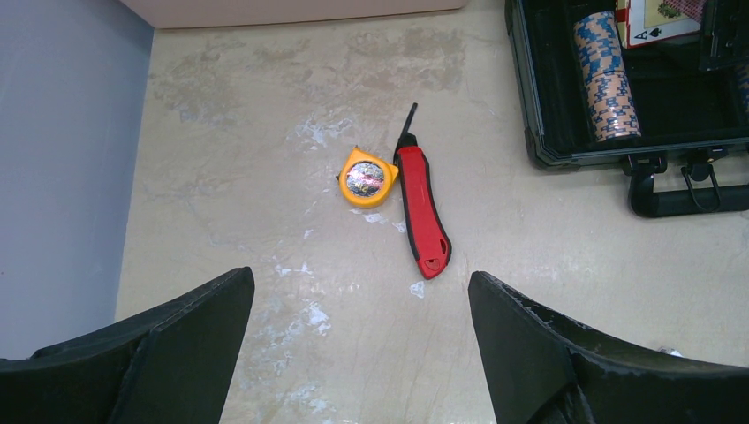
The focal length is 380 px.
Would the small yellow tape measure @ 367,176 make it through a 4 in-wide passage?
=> yes
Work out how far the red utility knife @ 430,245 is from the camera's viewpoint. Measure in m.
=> The camera is 0.387 m from the red utility knife @ 430,245.
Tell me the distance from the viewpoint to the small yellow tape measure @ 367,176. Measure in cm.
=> 40.6 cm.
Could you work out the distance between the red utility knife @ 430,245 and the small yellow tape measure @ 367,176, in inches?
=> Estimated: 3.9 in.
